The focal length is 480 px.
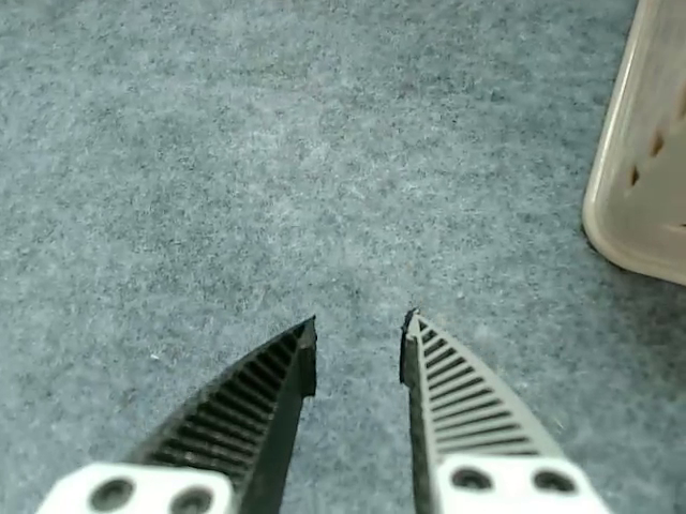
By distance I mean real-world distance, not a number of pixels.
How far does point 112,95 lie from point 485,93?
152mm

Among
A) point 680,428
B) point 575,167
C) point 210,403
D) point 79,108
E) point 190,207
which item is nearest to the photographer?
point 210,403

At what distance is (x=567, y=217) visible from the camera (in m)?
0.15

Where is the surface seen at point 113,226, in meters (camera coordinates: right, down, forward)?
(-0.087, -0.012, 0.184)

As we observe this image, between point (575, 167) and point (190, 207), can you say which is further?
point (190, 207)

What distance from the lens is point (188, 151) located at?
0.620 ft

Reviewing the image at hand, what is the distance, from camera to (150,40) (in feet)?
0.70

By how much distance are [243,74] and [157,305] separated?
98mm

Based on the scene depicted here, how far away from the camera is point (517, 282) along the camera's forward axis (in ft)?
0.49

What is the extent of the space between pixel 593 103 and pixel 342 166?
87 mm

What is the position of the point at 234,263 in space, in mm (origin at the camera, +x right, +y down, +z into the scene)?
(-38, 2, 169)

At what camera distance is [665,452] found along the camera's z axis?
0.13 metres

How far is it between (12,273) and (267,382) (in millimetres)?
140

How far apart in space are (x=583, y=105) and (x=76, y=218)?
18.9 cm

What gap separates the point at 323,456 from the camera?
0.14 meters

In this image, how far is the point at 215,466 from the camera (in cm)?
7.9

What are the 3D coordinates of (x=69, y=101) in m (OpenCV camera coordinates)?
(-0.118, -0.068, 0.210)

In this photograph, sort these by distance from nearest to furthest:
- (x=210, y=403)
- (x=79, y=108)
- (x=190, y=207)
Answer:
(x=210, y=403) → (x=190, y=207) → (x=79, y=108)

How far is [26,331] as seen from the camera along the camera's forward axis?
0.18 metres

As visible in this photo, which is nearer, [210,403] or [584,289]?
[210,403]

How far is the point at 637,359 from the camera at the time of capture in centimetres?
13.6

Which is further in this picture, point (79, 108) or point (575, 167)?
point (79, 108)

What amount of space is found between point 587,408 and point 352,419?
6.6 centimetres
